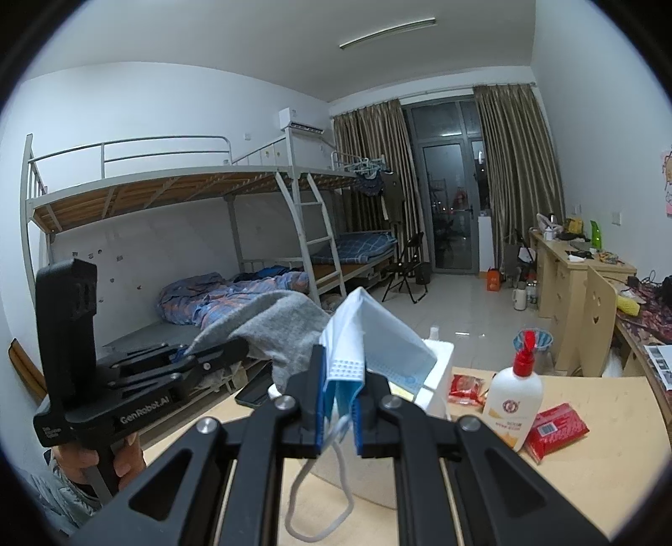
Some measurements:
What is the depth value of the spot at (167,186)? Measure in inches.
50.4in.

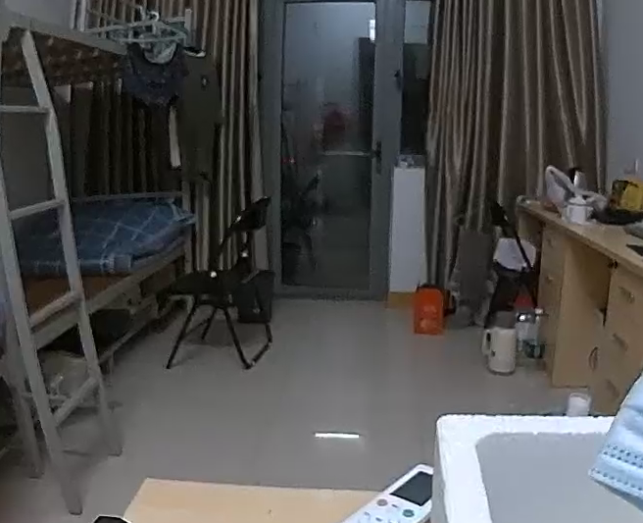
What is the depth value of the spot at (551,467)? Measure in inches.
11.6in.

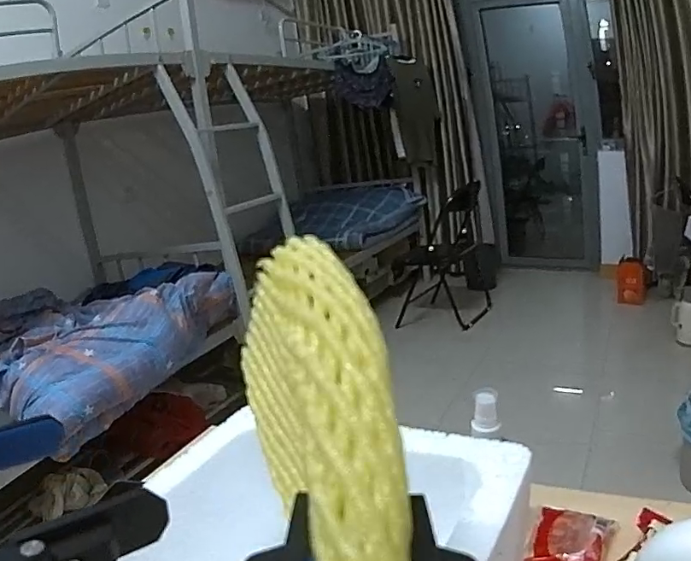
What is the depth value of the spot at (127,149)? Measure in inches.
105.0in.

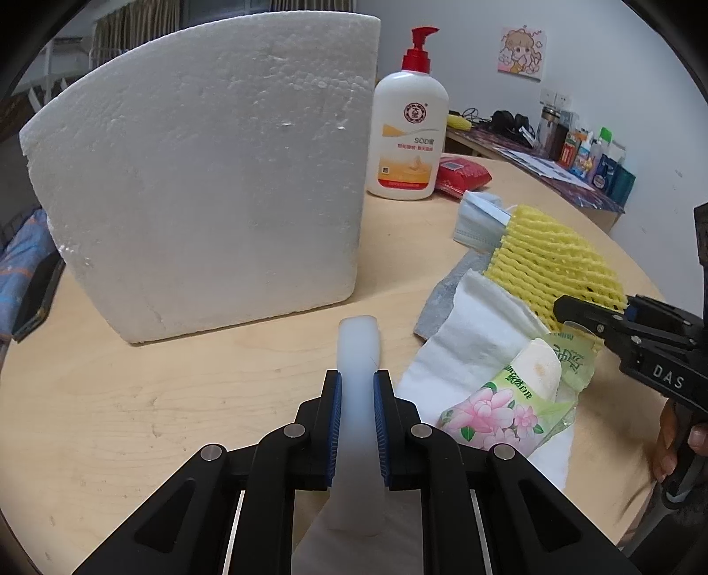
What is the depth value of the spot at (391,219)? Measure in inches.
10.0in.

